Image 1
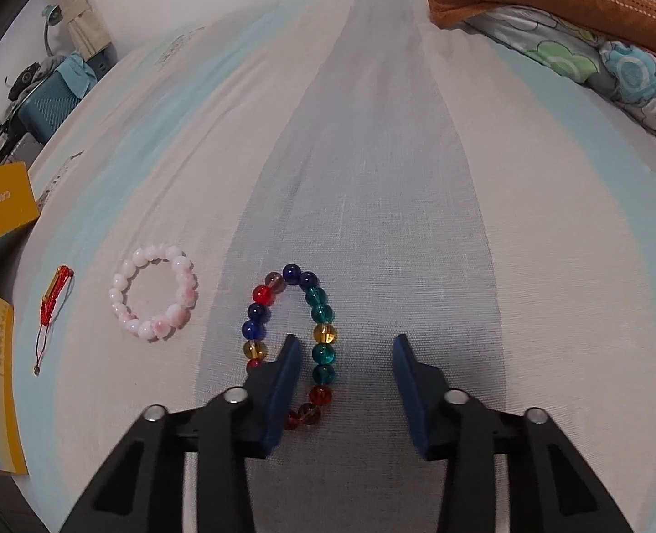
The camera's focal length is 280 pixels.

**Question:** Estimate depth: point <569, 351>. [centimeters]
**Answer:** Approximately 10 centimetres

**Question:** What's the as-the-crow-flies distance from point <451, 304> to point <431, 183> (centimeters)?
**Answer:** Approximately 8 centimetres

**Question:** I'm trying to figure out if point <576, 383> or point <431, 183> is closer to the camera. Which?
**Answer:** Point <576, 383>

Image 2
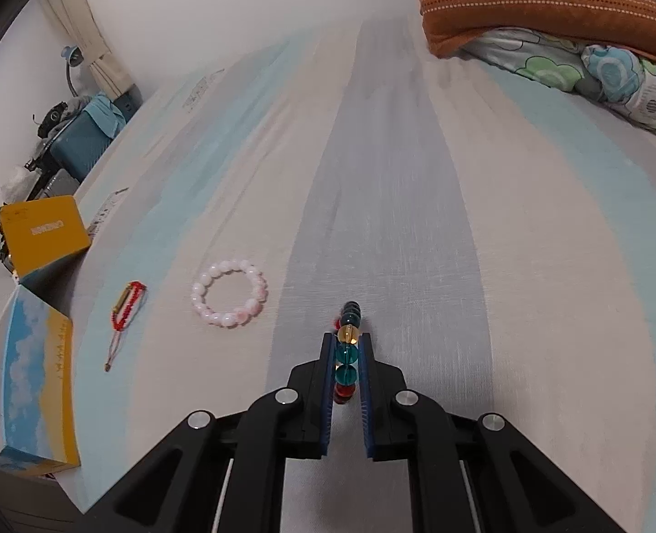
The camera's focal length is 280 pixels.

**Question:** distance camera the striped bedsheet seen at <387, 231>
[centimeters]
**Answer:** Approximately 23 centimetres

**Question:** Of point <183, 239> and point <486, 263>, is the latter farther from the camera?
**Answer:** No

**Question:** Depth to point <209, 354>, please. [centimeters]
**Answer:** Approximately 20 centimetres

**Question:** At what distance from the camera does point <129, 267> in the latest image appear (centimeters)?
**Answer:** Approximately 31 centimetres

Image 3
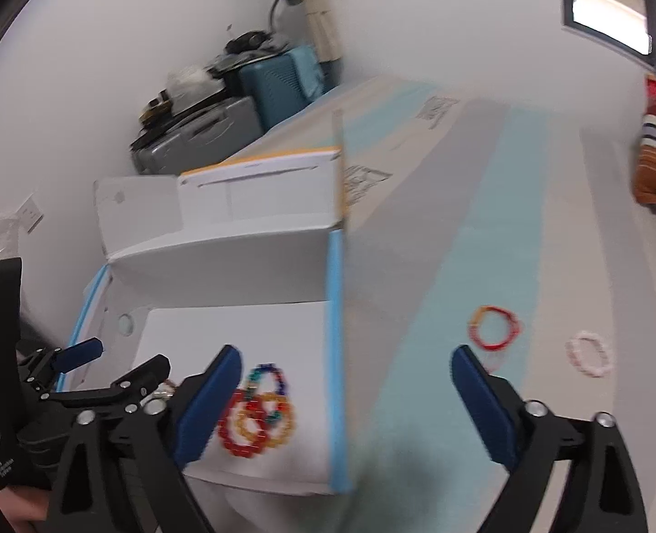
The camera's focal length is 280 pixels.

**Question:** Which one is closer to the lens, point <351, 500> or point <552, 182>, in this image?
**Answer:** Point <351, 500>

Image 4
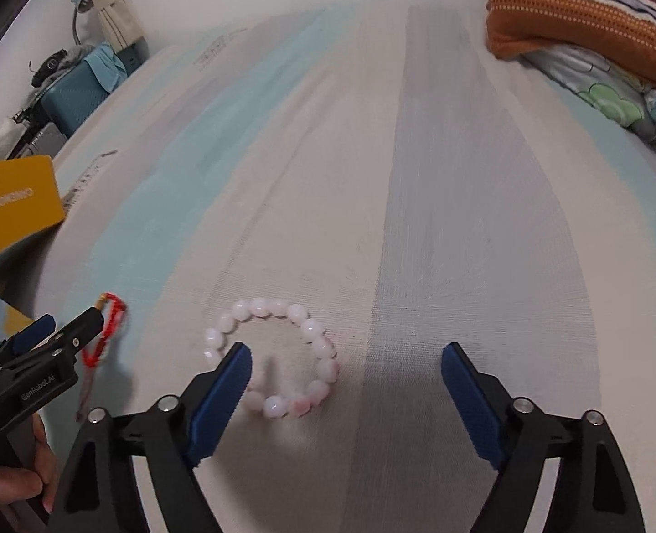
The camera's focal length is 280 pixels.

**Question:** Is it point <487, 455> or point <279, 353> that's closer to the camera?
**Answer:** Point <487, 455>

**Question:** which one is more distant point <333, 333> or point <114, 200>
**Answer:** Point <114, 200>

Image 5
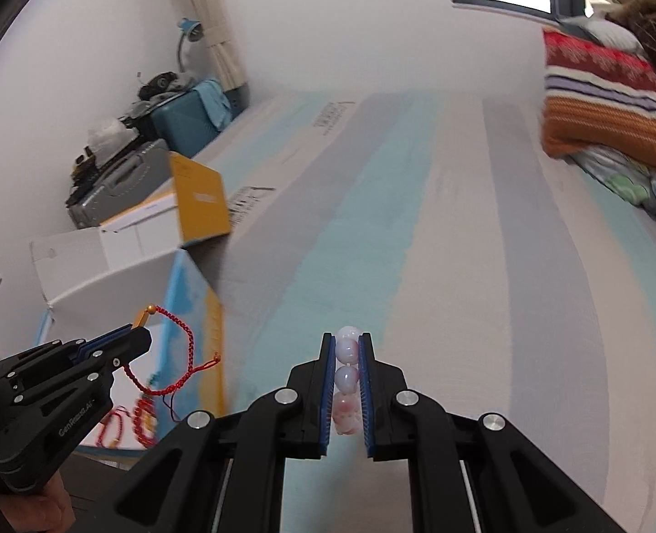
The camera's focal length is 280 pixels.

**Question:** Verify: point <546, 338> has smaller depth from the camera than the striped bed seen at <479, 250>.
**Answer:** Yes

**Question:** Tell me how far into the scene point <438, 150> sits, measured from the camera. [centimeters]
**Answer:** Approximately 63 centimetres

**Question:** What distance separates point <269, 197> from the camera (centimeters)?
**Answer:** Approximately 60 centimetres

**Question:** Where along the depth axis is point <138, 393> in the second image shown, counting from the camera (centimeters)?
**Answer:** Approximately 20 centimetres

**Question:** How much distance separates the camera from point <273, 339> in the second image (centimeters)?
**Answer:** Approximately 20 centimetres

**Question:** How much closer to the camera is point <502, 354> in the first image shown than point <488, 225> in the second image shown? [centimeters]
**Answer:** 9 centimetres

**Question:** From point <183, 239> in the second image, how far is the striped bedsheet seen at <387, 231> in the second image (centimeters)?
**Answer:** Approximately 23 centimetres

